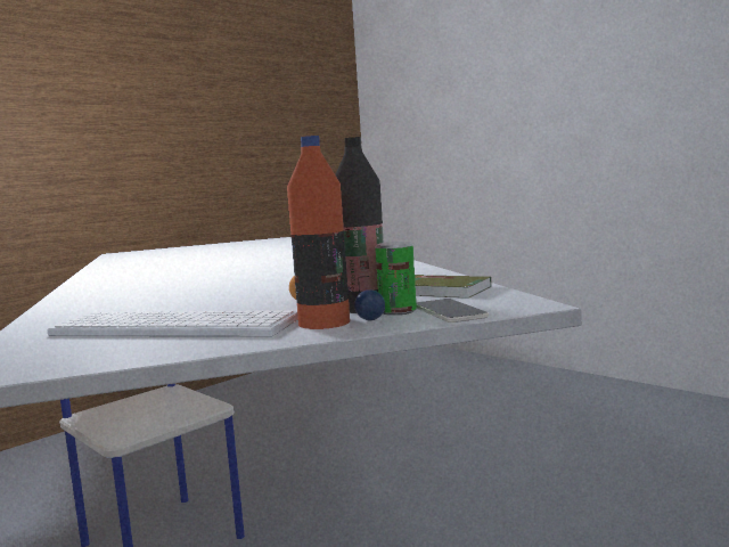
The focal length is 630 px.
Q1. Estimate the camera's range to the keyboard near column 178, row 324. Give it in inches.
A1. 41.4

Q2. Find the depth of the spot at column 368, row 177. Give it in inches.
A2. 43.2

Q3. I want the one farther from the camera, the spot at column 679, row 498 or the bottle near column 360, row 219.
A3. spot at column 679, row 498

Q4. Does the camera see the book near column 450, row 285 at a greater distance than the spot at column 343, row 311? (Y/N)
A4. Y.

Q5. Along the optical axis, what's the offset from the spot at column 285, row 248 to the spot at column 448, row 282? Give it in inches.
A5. -42.8

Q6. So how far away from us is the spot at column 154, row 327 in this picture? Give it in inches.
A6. 41.2

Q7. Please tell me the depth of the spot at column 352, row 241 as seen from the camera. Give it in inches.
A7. 43.4

